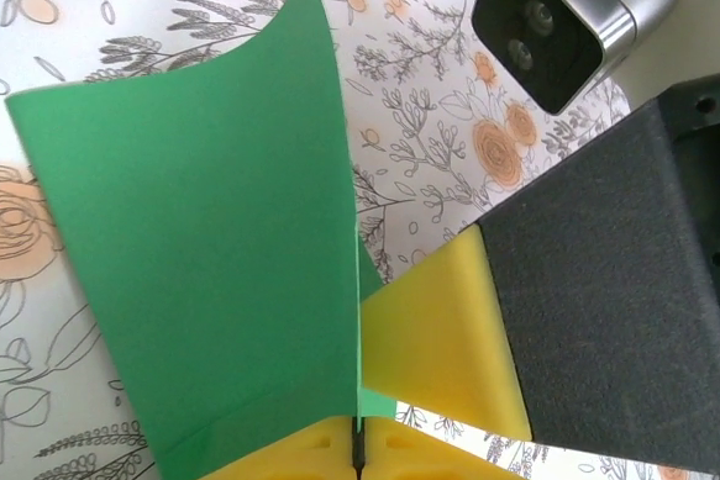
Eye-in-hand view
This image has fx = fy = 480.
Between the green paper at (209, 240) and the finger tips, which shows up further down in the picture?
the finger tips
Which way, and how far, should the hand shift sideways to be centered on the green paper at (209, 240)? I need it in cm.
left by 4.2
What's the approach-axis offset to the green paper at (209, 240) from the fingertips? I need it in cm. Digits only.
5.6
